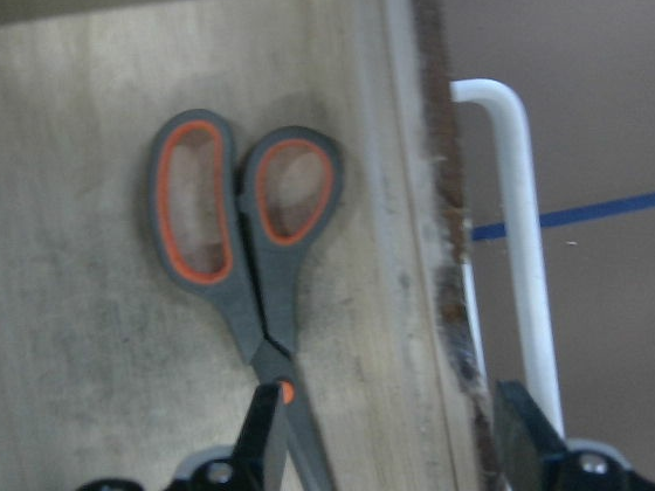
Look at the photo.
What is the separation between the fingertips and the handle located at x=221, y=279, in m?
0.090 m
